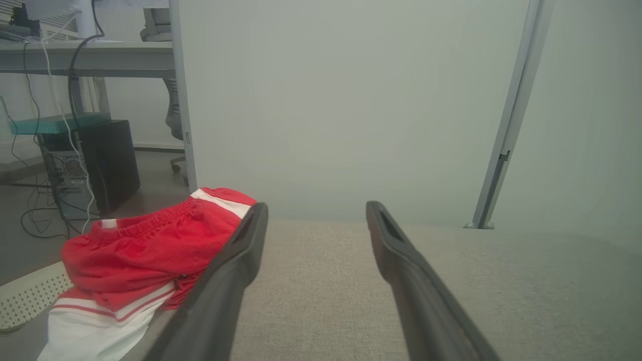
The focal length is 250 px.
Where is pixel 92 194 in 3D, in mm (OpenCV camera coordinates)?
(-1105, 16, 1148)

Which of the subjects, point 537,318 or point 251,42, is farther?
point 251,42

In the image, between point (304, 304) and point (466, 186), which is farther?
point (466, 186)

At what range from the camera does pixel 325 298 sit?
312mm

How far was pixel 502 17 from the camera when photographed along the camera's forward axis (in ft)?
2.085

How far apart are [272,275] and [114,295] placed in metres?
0.178

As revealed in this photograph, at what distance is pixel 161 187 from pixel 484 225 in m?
2.018

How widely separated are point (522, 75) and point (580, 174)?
1.323ft

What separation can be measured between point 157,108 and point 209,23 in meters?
2.435

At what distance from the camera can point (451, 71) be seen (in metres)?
0.689

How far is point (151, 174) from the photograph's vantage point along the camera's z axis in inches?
80.29

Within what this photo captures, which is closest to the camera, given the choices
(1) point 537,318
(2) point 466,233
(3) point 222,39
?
(1) point 537,318

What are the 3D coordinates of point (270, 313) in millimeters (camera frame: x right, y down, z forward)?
(-60, 144, 288)

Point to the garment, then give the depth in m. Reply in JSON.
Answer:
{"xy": [145, 245], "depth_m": 0.294}

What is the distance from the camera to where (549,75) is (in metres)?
0.682

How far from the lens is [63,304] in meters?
0.254

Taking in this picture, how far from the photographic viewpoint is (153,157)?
8.173 ft

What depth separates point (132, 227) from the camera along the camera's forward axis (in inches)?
12.07
